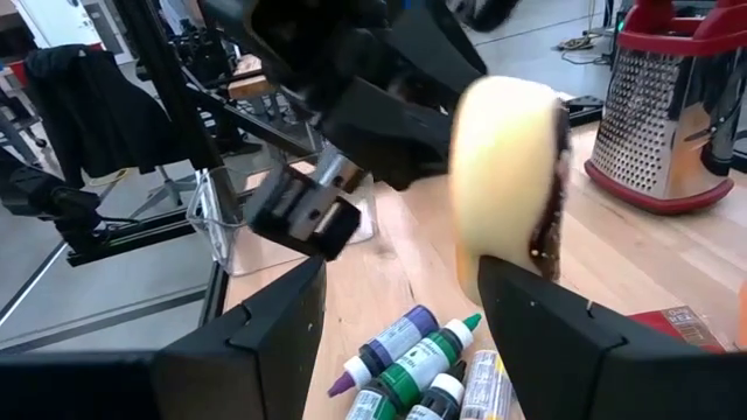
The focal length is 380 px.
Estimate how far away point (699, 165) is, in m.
0.43
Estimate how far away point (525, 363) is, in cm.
8.2
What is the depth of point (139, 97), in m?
2.07
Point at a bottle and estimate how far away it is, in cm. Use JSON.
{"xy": [390, 344], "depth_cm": 34.6}
